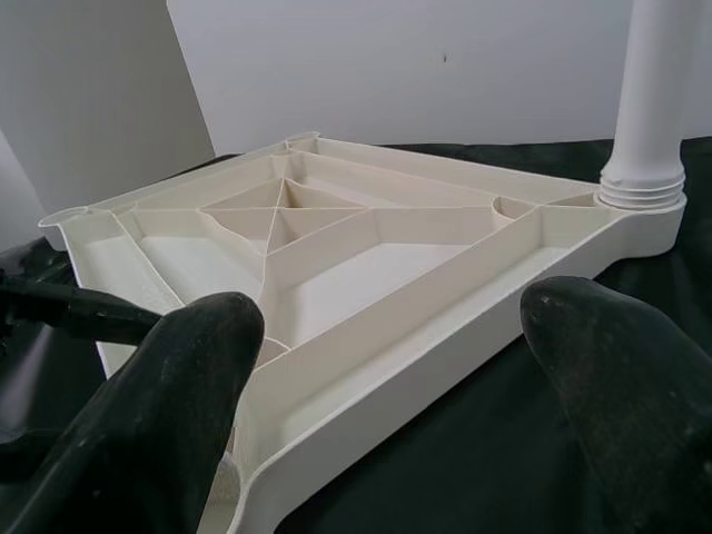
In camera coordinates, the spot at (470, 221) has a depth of 318 mm.
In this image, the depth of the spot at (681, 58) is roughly 233 mm.
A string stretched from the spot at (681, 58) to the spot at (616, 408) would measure 245 mm.
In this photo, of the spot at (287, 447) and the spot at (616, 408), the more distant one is the spot at (287, 447).
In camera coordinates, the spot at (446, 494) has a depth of 170 mm.
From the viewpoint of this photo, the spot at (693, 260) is 257 mm away.
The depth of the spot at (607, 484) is 71 mm.
